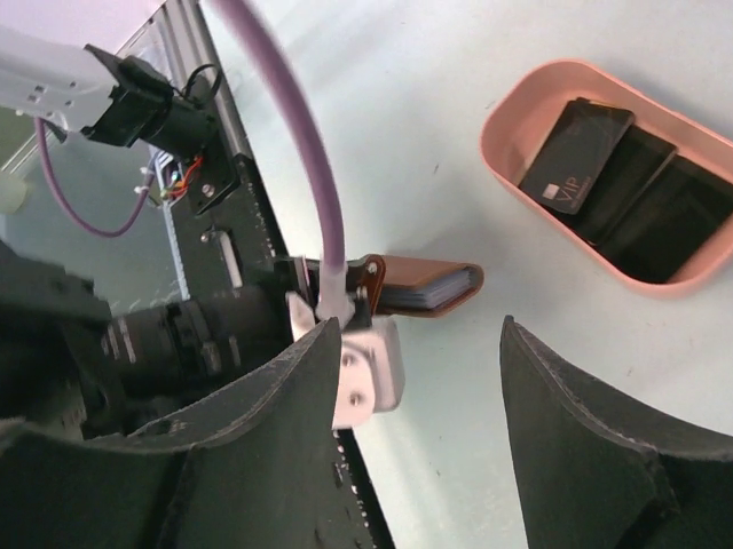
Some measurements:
distance, fingertips to the pink tray at 564,80:
29.1 cm.
fingertip-to-dark card at 590,128 lateral offset:
12.3 cm right.
the dark card at 590,128 along-axis distance ahead of gripper:
22.9 cm.
